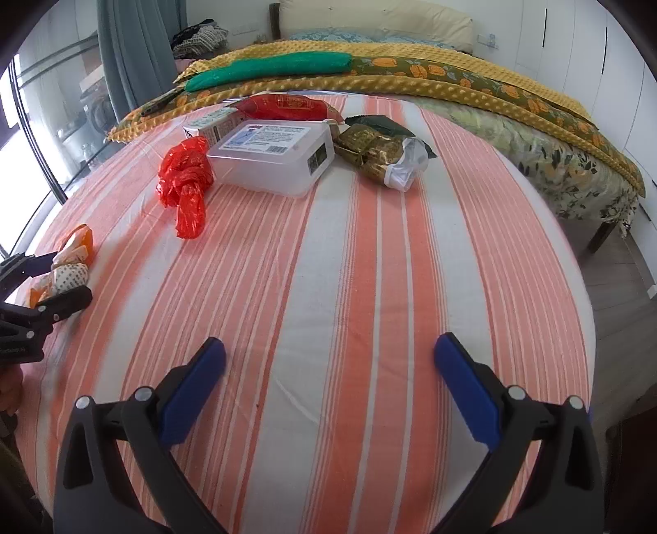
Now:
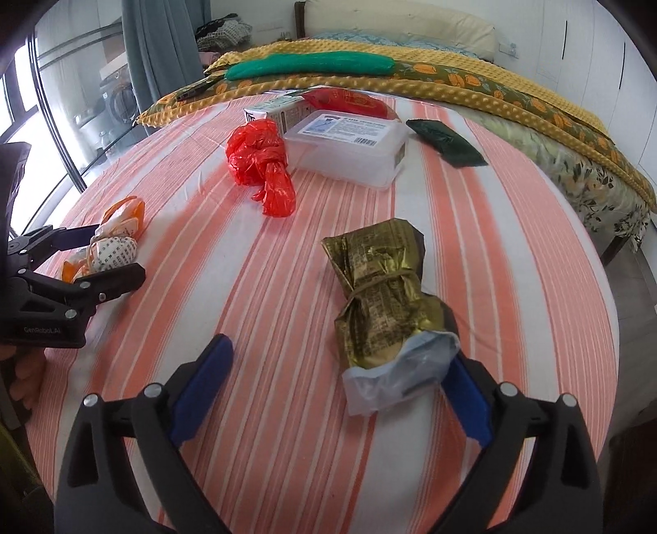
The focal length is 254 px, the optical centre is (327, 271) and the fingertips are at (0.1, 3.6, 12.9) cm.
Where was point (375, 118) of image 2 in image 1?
[304, 122]
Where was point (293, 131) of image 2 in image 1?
[215, 147]
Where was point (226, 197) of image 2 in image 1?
[159, 219]
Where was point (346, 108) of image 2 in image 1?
[278, 114]
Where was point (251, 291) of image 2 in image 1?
[164, 311]
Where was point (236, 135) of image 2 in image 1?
[168, 156]
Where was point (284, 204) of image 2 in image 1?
[192, 226]
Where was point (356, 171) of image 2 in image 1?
[271, 182]
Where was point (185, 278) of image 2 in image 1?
[120, 298]
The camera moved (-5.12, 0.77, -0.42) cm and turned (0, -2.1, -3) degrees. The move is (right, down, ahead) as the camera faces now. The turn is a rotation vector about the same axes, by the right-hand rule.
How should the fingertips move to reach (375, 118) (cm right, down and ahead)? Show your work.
Same point in image 1: (304, 122)
Lens distortion: too large to triangulate
Depth ~ 18.0 cm
Right of the camera ~ 4.0 cm
Down from the camera ~ -12.7 cm
Offset = (right, down, depth) - fingertips = (4.0, -12.7, 18.0) - (0.1, 3.6, 12.9) = (3.9, -16.3, 5.1) cm
Between the fingers? no
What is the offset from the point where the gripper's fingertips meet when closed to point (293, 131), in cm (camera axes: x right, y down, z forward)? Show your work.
Same point in image 1: (215, 147)
Lens distortion: too large to triangulate
Depth ~ 18.0 cm
Right of the camera ~ -2.8 cm
Down from the camera ~ -11.2 cm
Offset = (right, down, depth) - fingertips = (-2.8, -11.2, 18.0) - (0.1, 3.6, 12.9) = (-2.9, -14.8, 5.1) cm
Between the fingers? no
